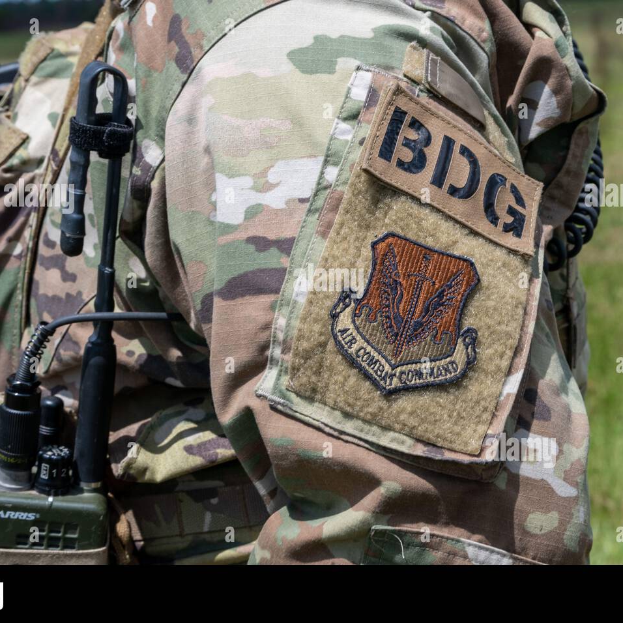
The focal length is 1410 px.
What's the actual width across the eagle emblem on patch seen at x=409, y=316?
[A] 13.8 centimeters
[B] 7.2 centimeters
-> B
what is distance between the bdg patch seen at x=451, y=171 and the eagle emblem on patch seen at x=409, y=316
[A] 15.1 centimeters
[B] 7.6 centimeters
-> B
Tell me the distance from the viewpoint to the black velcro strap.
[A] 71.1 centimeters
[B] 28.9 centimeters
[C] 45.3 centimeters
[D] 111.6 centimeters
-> A
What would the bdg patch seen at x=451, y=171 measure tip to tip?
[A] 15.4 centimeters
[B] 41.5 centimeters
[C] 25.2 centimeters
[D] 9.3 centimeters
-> D
